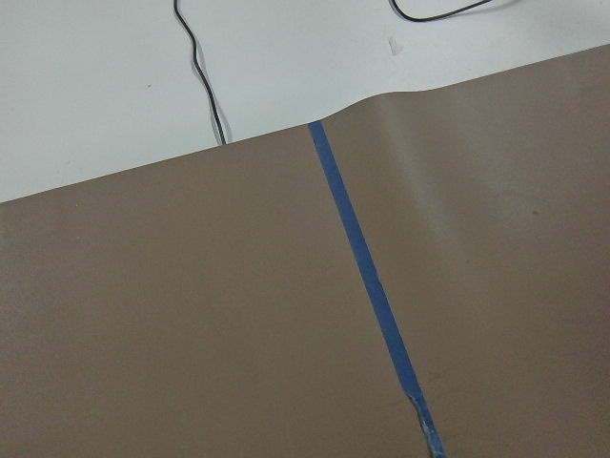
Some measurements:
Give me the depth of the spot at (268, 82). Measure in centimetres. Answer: 48.2
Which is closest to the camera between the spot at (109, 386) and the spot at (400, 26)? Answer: spot at (109, 386)
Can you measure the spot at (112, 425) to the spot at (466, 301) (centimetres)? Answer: 22.6
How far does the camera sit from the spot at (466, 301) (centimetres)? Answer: 27.9
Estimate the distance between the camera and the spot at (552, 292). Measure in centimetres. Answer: 27.9
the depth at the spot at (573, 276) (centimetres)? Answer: 28.3
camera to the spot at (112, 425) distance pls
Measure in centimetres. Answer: 26.0
